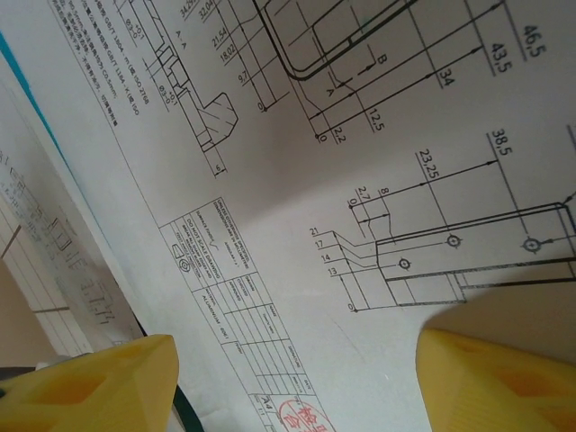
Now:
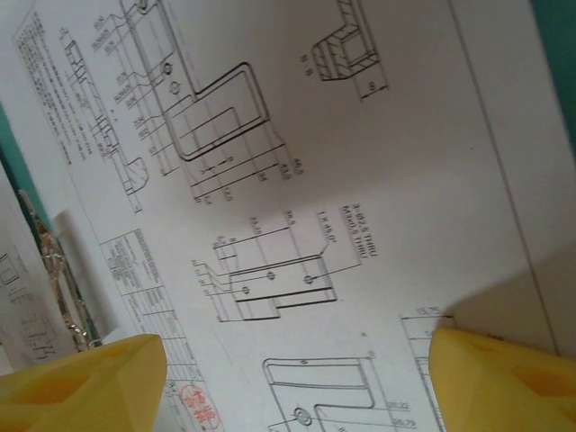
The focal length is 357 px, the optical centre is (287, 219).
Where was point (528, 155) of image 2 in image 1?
out of view
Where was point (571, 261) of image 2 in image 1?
out of view
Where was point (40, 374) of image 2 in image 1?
on the gripper
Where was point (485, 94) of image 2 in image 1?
out of view
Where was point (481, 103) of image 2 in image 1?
out of view
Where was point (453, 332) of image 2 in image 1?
on the gripper
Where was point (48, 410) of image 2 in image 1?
on the gripper
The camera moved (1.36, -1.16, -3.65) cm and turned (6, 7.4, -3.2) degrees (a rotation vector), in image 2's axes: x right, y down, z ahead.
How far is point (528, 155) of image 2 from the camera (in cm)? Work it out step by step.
In image 1: out of view, so can't triangulate
Depth by eye: about 7.5 cm
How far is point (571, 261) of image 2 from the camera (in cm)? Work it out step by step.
In image 1: out of view, so can't triangulate
Depth by eye: about 7.4 cm
